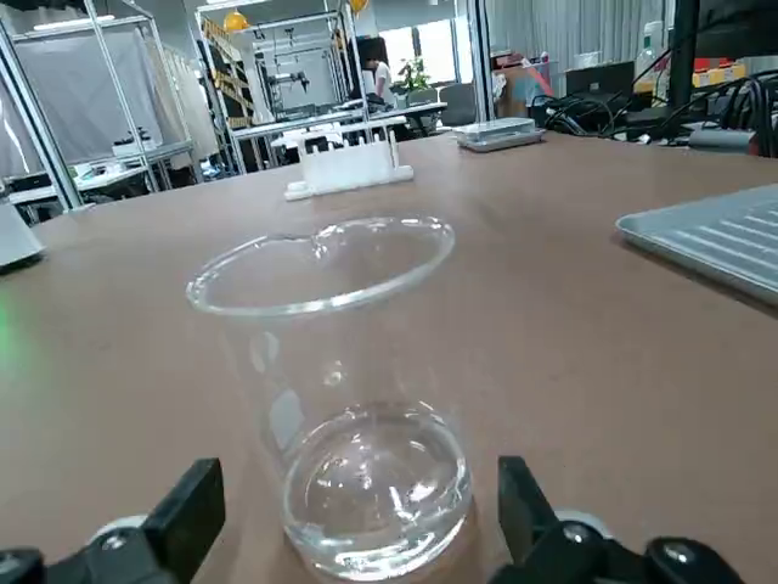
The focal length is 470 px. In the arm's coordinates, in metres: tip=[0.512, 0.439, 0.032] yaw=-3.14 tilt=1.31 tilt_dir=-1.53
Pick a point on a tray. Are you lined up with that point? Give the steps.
Tray: at (722, 237)
Spot straight below the gripper: (377, 513)
Gap right in the image ≈ 0.249 m
Gap up in the image ≈ 0.206 m
Image right, in the arm's axes = (cos(yaw), sin(yaw)) = (cos(-3.14), sin(-3.14)) = (-1.000, -0.002)
Image up, in the arm's axes = (-sin(yaw), cos(yaw)) = (0.002, -1.000)
Move = gap right * image right + gap up * image up = 0.249 * (-1.000, -0.002) + 0.206 * (0.002, -1.000) = (-0.249, -0.206) m
Goal = tip + move = (0.512, 0.439) + (-0.249, -0.206) = (0.263, 0.233) m
Distance to move = sqrt((-0.249)^2 + (-0.206)^2) = 0.323 m
Lined up (within 0.02 m)? 0.323 >= 0.02, so no
